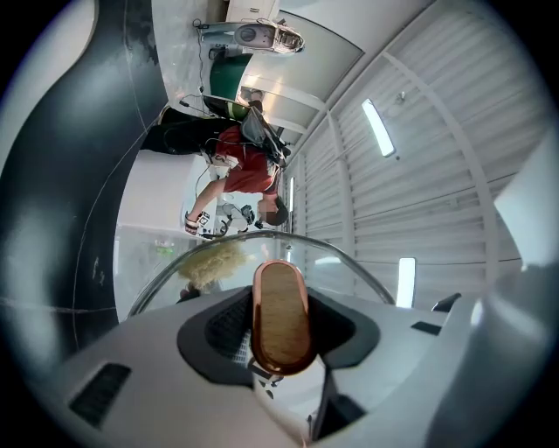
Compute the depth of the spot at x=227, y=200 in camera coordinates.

413.2 centimeters

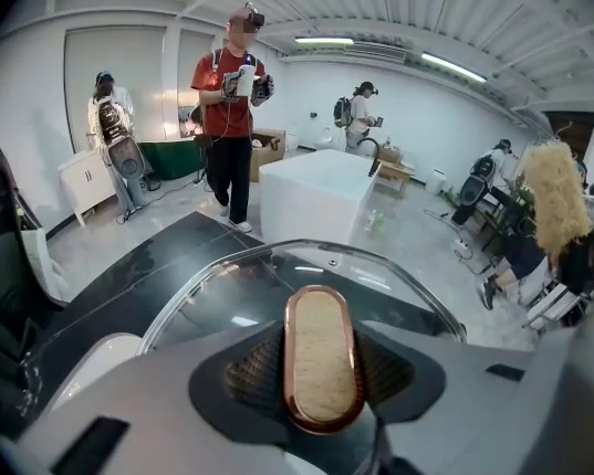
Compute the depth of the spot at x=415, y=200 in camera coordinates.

246.3 centimeters

